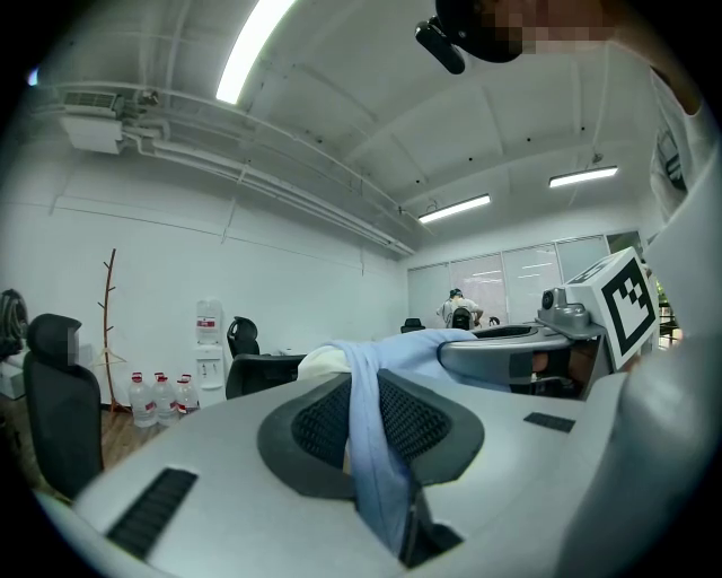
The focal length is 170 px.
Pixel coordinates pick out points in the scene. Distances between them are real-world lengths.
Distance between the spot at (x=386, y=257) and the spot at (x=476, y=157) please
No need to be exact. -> 9 ft
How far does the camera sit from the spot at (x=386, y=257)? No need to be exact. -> 13 ft
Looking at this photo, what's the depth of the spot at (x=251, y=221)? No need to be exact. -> 6 ft
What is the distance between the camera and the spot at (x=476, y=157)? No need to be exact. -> 7 ft
